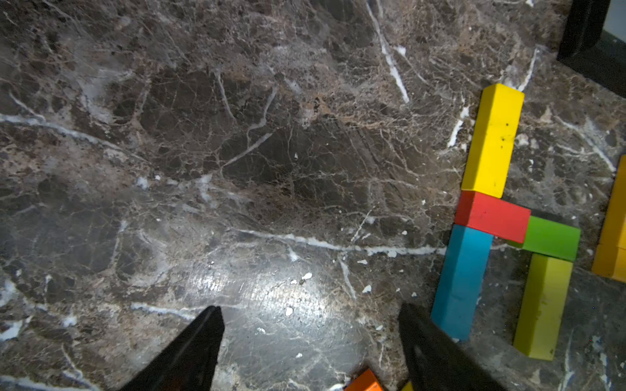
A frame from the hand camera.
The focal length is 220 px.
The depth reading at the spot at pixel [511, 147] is 8 in.
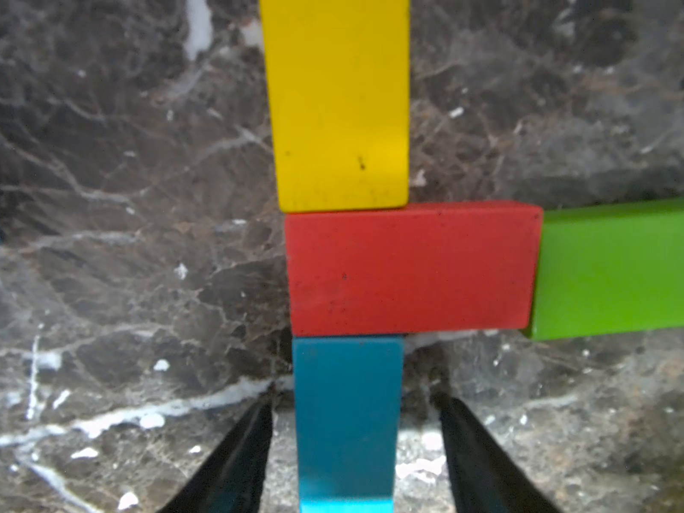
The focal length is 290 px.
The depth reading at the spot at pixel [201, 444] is 4 in.
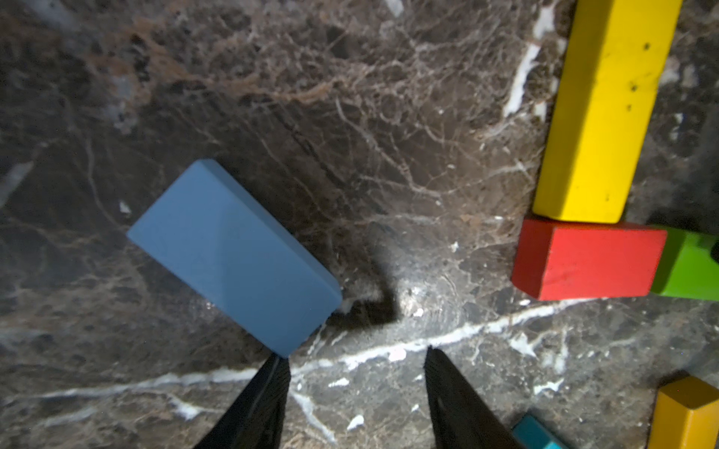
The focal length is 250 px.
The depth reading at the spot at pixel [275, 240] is 3 in.
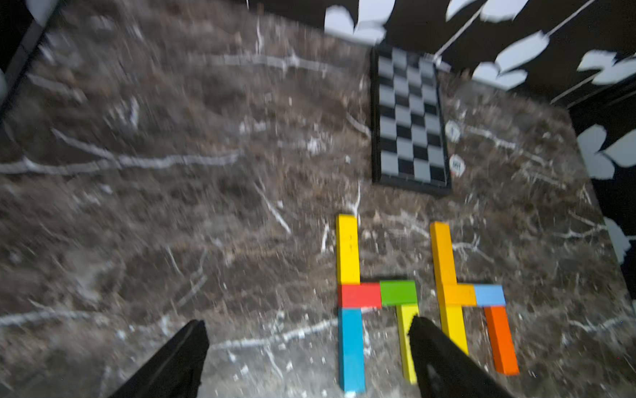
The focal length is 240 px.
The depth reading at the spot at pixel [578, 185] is 23 in.
